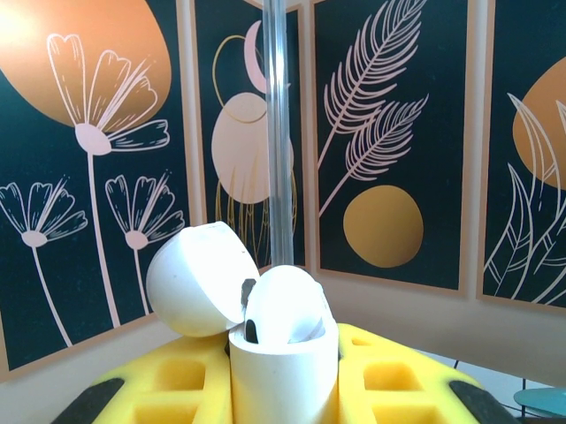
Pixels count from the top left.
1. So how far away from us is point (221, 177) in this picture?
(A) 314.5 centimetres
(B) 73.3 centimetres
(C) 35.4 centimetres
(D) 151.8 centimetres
B
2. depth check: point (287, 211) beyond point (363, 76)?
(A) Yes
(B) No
A
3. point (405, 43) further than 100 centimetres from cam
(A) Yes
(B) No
B
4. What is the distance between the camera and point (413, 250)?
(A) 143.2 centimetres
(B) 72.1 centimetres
B
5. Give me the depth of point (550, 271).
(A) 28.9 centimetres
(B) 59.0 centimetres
B
